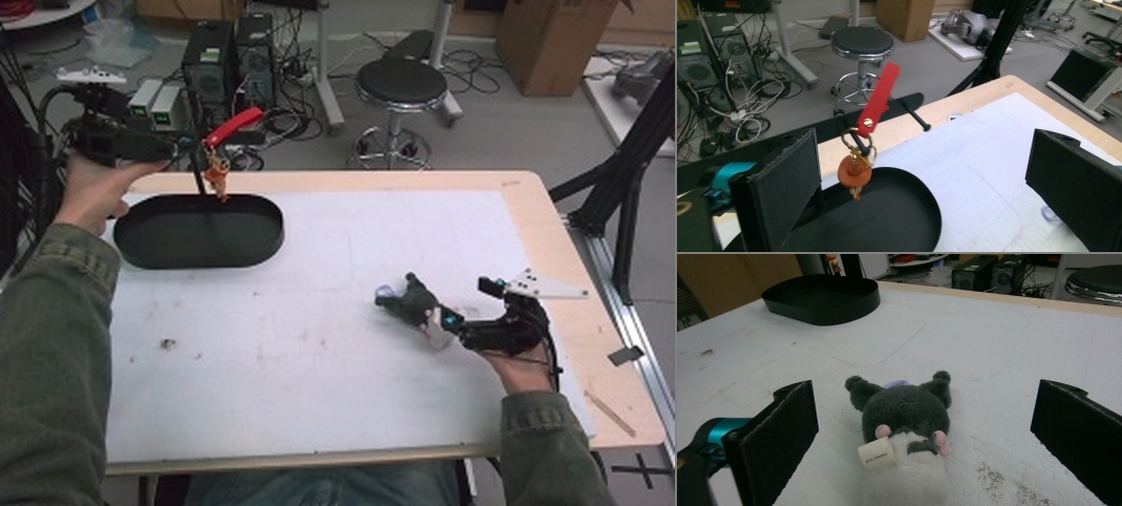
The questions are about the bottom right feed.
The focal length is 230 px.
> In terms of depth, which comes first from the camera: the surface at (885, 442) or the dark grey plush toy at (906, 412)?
the surface at (885, 442)
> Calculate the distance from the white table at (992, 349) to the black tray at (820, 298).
391 millimetres
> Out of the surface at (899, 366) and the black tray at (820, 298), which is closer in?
the surface at (899, 366)
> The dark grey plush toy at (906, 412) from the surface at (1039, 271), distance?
2660 millimetres
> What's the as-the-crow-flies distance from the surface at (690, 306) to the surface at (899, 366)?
2120 millimetres
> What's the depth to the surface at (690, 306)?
1650 millimetres
